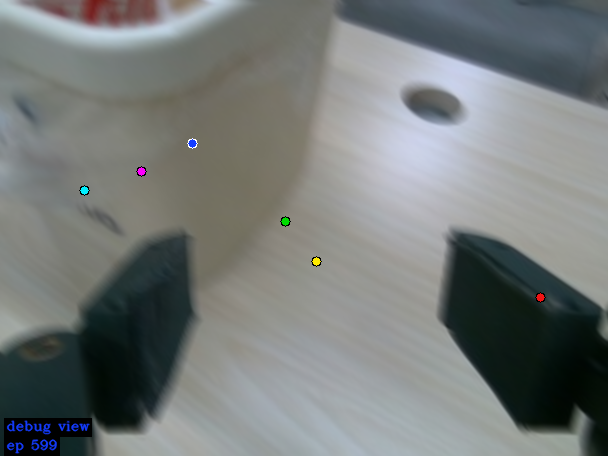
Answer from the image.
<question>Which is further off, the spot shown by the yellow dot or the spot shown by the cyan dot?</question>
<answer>The spot shown by the yellow dot.</answer>
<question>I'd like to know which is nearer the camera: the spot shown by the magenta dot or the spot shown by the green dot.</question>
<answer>The spot shown by the magenta dot.</answer>
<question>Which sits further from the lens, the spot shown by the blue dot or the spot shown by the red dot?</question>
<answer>The spot shown by the blue dot.</answer>
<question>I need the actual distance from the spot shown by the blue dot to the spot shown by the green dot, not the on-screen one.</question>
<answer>11.9 centimetres.</answer>
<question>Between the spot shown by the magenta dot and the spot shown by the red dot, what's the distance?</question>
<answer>12.2 centimetres.</answer>
